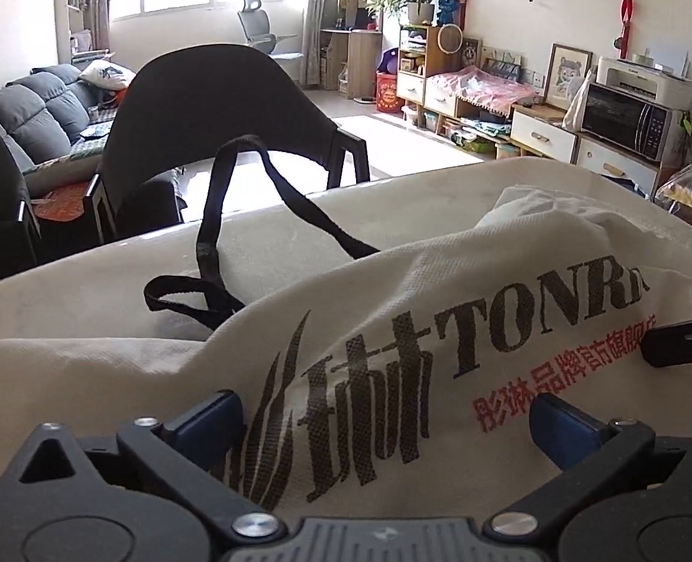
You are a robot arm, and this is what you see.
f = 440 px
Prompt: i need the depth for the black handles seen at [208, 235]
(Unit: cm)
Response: About 26.1 centimetres from the camera.

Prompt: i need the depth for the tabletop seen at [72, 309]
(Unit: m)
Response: I'd estimate 0.222 metres.

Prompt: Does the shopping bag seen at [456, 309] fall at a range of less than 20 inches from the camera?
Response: yes

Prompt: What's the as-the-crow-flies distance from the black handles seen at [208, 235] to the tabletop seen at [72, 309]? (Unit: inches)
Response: I get 3.8 inches.

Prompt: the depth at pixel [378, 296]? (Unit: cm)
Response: 16.3 centimetres from the camera.

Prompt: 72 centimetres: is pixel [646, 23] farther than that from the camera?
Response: yes

